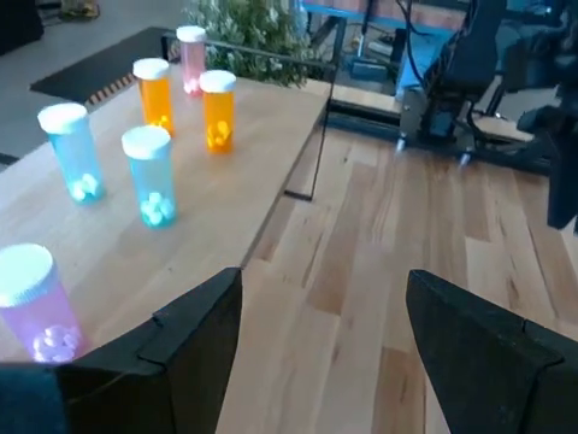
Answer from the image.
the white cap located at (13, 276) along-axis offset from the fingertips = 0.03 m.
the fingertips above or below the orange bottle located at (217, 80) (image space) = Below.
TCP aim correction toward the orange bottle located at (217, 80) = 0.07 m to the left; 0.05 m up.
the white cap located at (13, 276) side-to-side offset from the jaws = 0.12 m to the left.
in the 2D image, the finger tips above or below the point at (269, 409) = Above.
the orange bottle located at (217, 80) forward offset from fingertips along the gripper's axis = 0.22 m.
